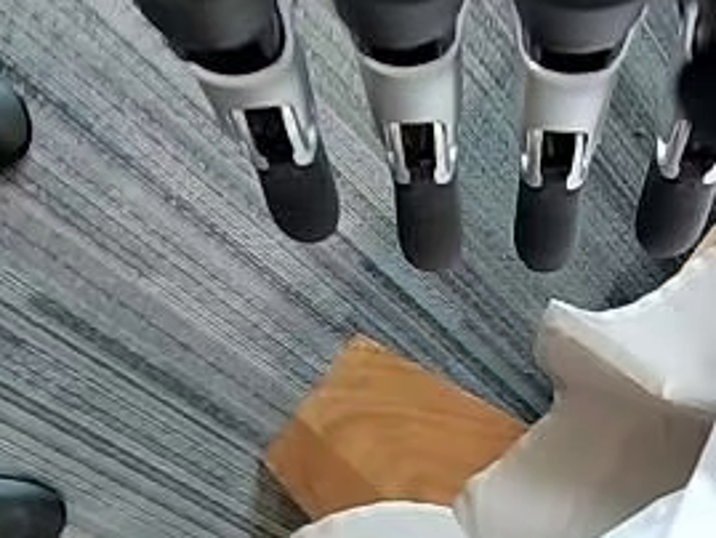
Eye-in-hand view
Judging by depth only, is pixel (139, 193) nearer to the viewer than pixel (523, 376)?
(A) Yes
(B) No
(A)
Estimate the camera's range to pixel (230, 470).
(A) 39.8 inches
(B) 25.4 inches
(B)
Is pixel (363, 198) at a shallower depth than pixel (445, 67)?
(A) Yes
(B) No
(B)
